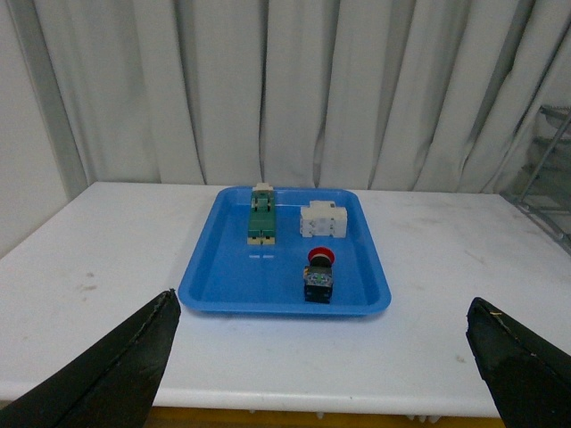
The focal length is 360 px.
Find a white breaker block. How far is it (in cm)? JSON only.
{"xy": [324, 218], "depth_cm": 57.7}
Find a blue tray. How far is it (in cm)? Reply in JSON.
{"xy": [233, 276], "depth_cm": 50.5}
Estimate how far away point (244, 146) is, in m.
0.701
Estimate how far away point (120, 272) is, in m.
0.513
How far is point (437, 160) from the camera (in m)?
0.698
